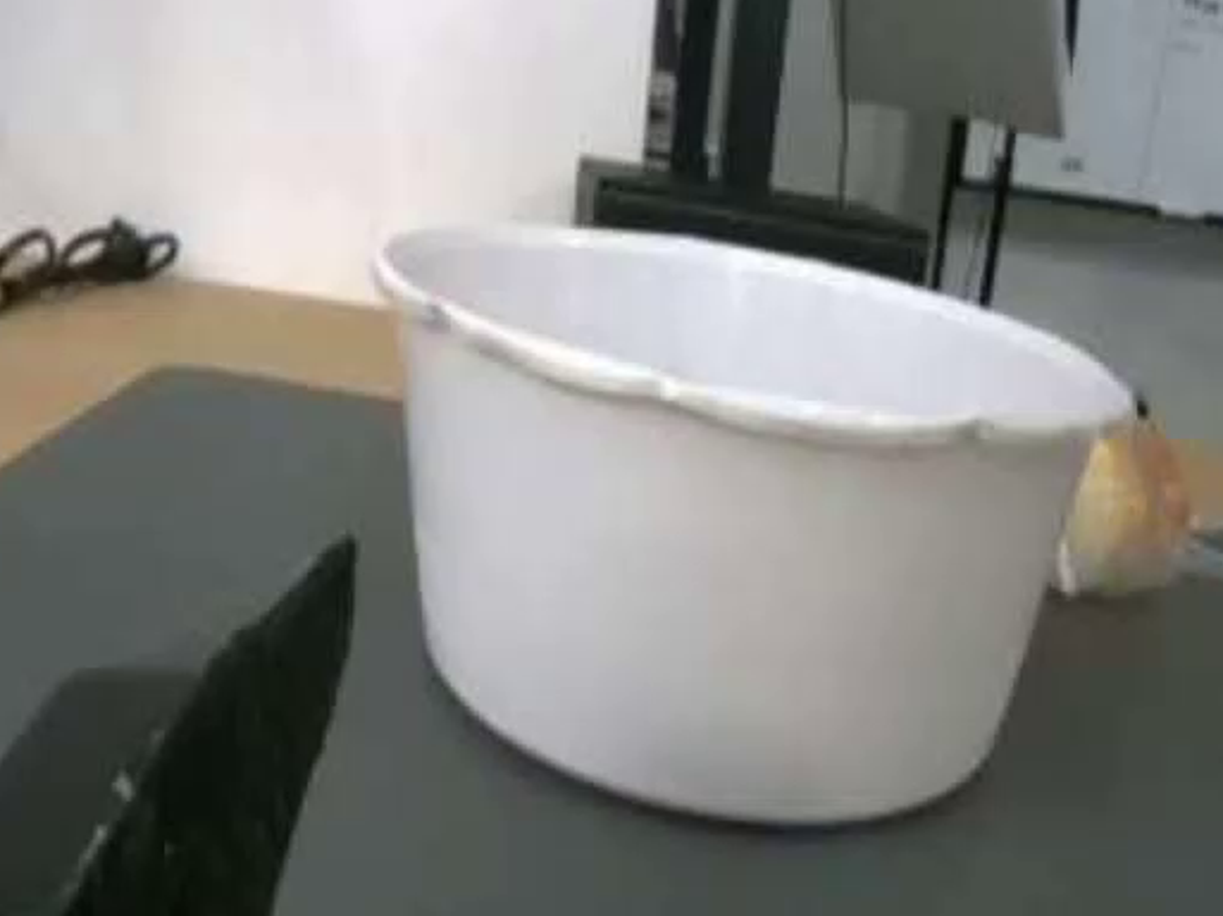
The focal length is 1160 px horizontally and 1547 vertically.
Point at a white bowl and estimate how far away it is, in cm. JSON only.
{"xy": [745, 499], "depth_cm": 26.0}
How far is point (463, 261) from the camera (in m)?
0.390
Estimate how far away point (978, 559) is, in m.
0.284
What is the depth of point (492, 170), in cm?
77.0
